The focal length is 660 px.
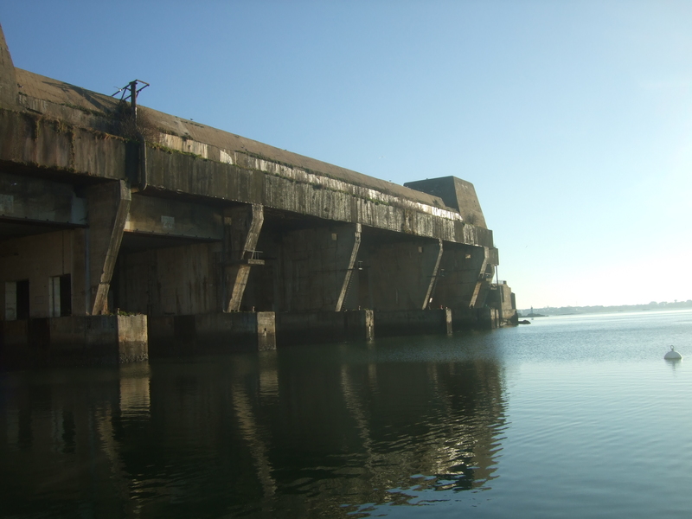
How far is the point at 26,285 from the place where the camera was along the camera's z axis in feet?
109

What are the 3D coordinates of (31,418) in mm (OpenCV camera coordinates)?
(-7307, 3689, 15422)

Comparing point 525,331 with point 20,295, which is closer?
point 20,295

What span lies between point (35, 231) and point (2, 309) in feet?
14.9

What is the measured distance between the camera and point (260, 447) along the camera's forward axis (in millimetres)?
11305

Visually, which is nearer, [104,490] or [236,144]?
[104,490]

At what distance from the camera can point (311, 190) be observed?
41.5m

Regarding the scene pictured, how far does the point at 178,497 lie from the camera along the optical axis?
335 inches

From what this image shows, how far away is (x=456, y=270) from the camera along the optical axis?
224 ft

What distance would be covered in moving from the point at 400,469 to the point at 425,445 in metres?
1.59

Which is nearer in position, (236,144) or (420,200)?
(236,144)

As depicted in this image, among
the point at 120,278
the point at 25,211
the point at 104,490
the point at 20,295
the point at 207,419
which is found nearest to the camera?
the point at 104,490

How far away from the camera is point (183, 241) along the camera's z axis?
37.2 meters

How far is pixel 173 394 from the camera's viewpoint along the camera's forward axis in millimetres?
19250

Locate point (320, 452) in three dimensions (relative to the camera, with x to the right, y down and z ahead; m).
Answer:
(-0.42, 3.16, 10.85)

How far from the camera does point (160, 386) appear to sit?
21.4 meters

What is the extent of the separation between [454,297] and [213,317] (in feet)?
120

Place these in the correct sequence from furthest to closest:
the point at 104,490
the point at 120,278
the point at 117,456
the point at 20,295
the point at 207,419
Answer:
the point at 120,278
the point at 20,295
the point at 207,419
the point at 117,456
the point at 104,490

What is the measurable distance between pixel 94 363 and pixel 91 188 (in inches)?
310

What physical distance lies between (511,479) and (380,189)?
47.9 meters

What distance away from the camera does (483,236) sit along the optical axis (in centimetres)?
6888

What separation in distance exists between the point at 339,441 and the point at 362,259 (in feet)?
157

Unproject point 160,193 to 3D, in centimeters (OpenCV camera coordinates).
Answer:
(-910, -325, 3256)
